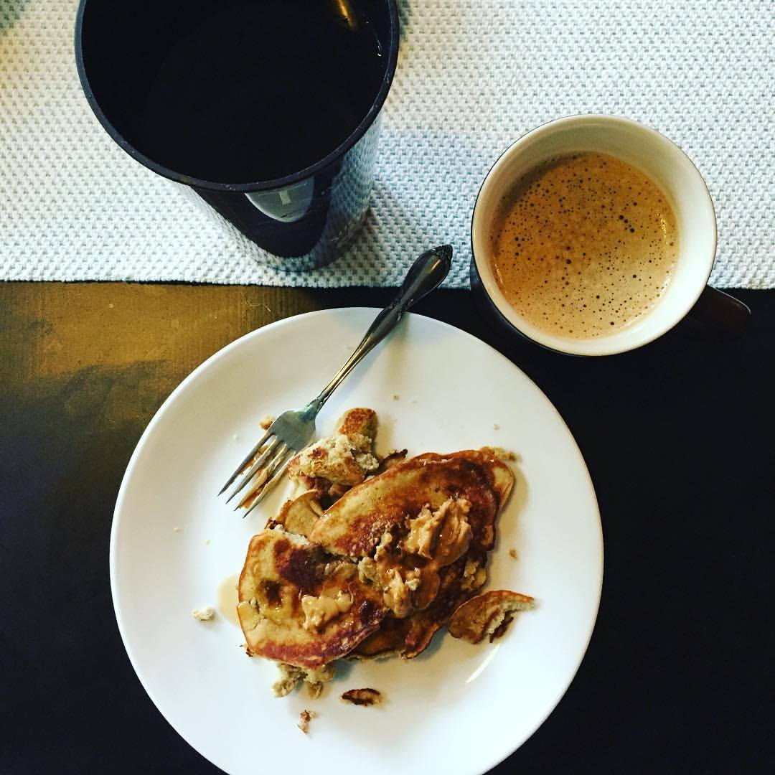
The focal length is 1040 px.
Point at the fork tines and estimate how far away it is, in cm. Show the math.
Position in the image: (260, 471)
Opposite edges: (234, 509), (280, 442)
Span in pixels = sqrt((280 - 234)^2 + (509 - 442)^2) = 81 px
Physical span: about 3.8 cm
Distance from the camera = focal length * physical span / span in pixels = 1040 * 3.8 / 81 = 48.8 cm
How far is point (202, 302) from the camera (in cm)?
51.7
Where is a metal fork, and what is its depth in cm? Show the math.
Position in the image: (303, 419)
Opposite edges: (227, 501), (451, 245)
Span in pixels = sqrt((451 - 227)^2 + (501 - 245)^2) = 340 px
Physical span: about 15.7 cm
Distance from the camera = focal length * physical span / span in pixels = 1040 * 15.7 / 340 = 48.0 cm
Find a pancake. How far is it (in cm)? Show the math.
Position in the image: (372, 561)
Opposite edges: (246, 636), (512, 480)
Span in pixels = sqrt((512 - 246)^2 + (636 - 480)^2) = 308 px
Physical span: about 13.9 cm
Distance from the camera = focal length * physical span / span in pixels = 1040 * 13.9 / 308 = 46.9 cm
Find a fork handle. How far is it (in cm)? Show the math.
Position in the image: (393, 313)
Opposite edges: (311, 412), (451, 245)
Span in pixels = sqrt((451 - 311)^2 + (412 - 245)^2) = 218 px
Physical span: about 10.0 cm
Distance from the camera = focal length * physical span / span in pixels = 1040 * 10.0 / 218 = 47.7 cm
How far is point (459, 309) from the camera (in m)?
0.51
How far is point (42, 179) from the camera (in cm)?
50.9
